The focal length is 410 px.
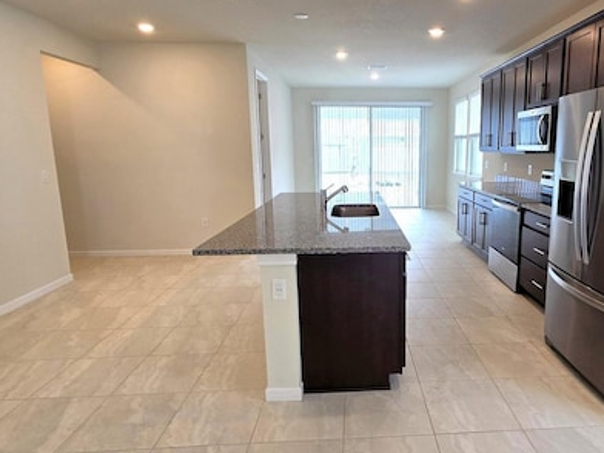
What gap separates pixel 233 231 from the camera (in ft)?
7.96

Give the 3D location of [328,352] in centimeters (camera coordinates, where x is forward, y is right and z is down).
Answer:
(231, 17, 71)

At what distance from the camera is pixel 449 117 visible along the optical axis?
810 cm

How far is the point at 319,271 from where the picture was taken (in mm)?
2221

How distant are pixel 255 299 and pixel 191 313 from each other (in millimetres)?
543

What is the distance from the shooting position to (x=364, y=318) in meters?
2.25

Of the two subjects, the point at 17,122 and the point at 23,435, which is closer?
the point at 23,435

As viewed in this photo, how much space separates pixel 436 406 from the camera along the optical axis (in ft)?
6.96

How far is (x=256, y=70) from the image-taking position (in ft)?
18.3

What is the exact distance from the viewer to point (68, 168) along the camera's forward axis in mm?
5550

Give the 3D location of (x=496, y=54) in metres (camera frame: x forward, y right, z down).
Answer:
(5.03, 2.59, -2.29)

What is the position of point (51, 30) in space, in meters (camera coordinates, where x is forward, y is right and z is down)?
(4.51, -2.40, -1.94)

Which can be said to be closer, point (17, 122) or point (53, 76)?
point (17, 122)

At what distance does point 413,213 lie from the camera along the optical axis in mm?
8013

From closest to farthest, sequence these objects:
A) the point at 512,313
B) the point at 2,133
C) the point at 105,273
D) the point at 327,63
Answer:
1. the point at 512,313
2. the point at 2,133
3. the point at 105,273
4. the point at 327,63

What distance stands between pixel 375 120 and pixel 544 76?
497 centimetres

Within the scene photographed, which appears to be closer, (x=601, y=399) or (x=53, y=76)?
(x=601, y=399)

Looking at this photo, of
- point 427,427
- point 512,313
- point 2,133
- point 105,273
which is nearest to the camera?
point 427,427

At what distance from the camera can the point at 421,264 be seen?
15.3ft

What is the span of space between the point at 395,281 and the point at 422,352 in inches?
32.1

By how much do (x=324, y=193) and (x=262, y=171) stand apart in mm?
2810

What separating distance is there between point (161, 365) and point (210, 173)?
298 cm

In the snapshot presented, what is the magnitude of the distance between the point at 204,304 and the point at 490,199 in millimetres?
3130
